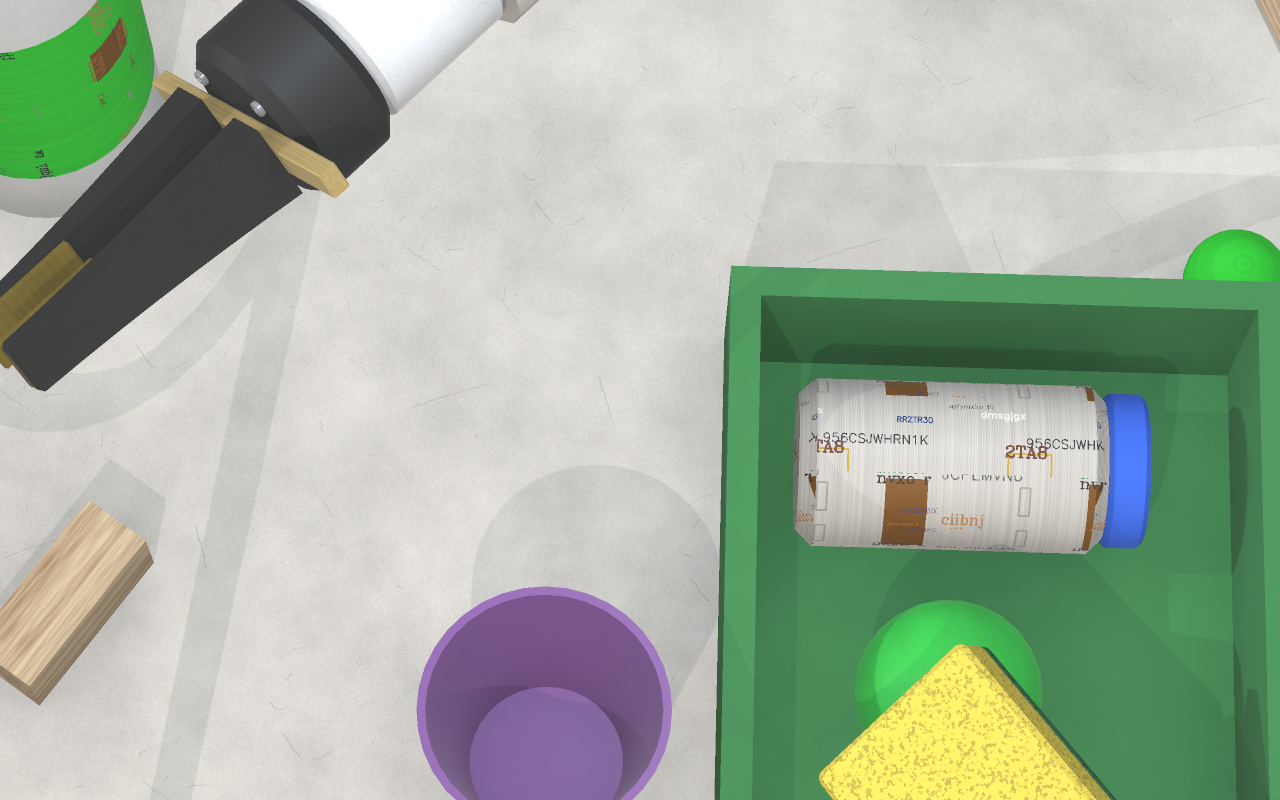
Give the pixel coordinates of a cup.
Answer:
(544, 701)

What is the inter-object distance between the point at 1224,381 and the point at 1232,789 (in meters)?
0.156

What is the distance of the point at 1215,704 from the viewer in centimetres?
146.0

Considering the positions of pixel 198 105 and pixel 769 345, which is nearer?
pixel 198 105

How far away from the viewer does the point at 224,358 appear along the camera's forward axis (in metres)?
1.501

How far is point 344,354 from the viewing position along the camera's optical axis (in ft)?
4.928

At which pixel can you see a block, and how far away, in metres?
(68, 600), 1.441 metres

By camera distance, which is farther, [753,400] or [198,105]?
[753,400]

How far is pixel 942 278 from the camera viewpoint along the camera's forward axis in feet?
4.707

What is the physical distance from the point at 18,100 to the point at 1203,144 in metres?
0.452

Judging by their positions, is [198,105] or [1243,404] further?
[1243,404]

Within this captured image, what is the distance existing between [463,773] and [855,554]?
16.8 centimetres

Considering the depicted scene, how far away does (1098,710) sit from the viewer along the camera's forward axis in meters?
1.459

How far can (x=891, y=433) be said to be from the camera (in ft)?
4.683

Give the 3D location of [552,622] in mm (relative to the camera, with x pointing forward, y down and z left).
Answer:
(1409, 78, 31)

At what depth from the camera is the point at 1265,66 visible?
154.5 cm

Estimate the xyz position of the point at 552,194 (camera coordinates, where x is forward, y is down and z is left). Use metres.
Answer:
(1.524, -0.078, 0.033)

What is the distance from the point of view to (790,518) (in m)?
1.481

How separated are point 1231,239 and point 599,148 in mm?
242
